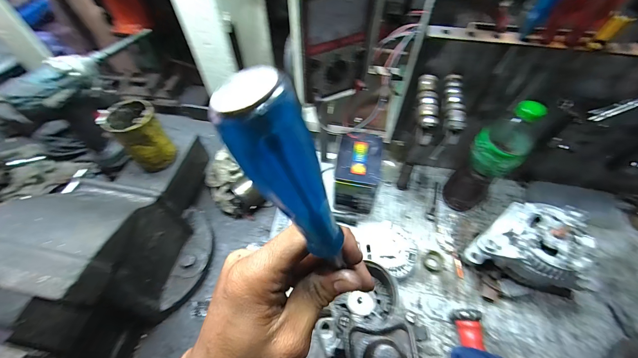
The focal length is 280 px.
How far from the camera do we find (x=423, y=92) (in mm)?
446

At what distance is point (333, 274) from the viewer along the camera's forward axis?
0.591ft

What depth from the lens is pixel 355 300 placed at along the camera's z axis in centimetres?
35.8

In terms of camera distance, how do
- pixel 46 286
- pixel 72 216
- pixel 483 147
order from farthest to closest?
pixel 483 147, pixel 72 216, pixel 46 286

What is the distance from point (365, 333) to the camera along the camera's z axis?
0.811 ft

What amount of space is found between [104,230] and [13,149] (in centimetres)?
61.1

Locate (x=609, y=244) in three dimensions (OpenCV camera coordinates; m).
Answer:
(0.599, 0.134, 0.577)

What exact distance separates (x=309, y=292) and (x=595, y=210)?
29.03 inches

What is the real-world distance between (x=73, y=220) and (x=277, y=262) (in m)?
0.36

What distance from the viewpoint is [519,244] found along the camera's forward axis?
44.9 cm

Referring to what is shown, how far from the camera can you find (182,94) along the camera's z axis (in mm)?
1138

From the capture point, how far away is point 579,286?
1.521 ft

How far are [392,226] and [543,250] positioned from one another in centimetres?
24.5

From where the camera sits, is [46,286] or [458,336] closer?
[46,286]

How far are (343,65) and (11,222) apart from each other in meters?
0.49

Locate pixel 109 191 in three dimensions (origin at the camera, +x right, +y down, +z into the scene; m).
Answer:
(-0.357, 0.022, 0.477)

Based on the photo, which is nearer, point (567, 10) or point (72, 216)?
point (567, 10)

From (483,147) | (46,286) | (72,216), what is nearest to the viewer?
(46,286)

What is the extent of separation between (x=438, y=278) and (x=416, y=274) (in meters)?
0.04

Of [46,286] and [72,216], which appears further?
[72,216]

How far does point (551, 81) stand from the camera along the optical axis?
0.42m

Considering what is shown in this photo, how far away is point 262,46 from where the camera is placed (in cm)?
104.8

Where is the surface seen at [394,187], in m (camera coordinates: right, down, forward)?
(0.178, 0.021, 0.661)
